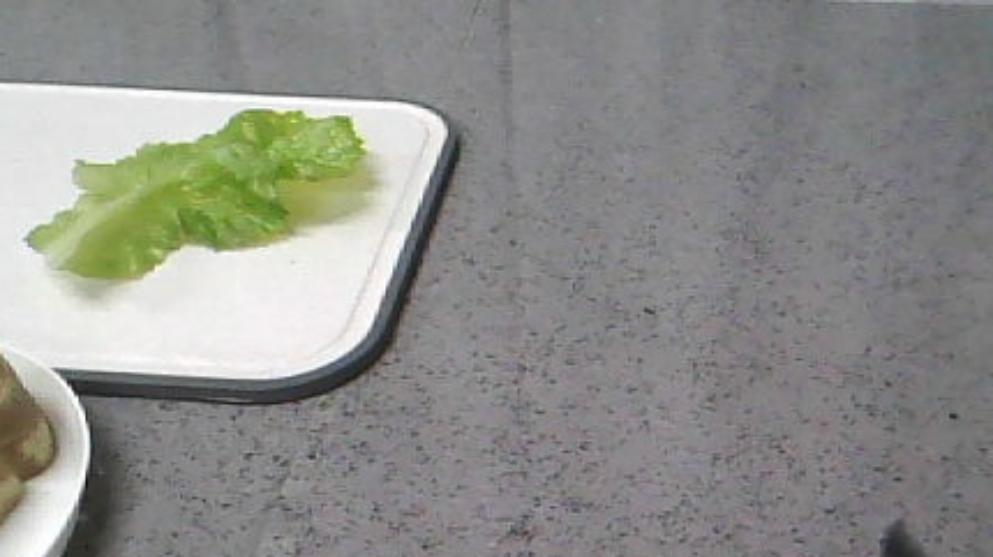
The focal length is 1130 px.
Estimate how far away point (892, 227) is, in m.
0.530
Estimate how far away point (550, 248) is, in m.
0.516
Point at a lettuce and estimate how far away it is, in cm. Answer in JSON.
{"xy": [227, 190], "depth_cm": 51.0}
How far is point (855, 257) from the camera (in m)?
0.510
